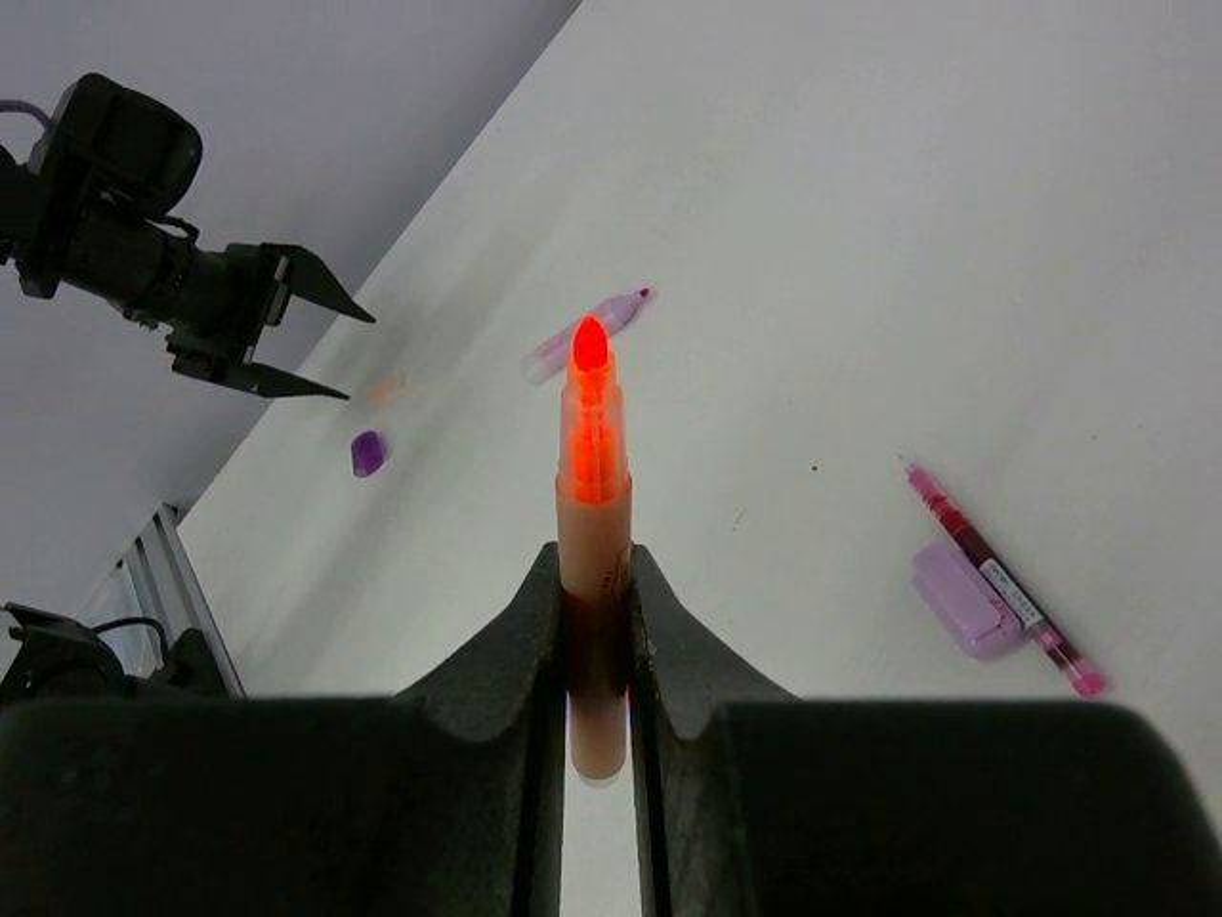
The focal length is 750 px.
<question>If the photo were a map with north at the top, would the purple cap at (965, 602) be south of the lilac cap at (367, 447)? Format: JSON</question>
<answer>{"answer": "yes"}</answer>
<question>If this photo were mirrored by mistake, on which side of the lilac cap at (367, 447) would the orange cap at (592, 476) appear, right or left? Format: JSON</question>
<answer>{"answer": "left"}</answer>
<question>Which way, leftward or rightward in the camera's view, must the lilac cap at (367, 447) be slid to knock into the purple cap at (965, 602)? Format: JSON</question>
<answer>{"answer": "rightward"}</answer>
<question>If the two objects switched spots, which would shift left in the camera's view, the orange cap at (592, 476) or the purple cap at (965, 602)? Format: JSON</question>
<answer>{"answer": "the purple cap"}</answer>
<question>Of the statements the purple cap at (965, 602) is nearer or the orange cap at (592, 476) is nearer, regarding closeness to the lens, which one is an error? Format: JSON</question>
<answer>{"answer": "the purple cap is nearer"}</answer>
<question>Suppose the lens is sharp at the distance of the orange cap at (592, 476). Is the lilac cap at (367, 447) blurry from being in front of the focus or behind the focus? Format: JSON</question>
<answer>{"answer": "behind the focus"}</answer>
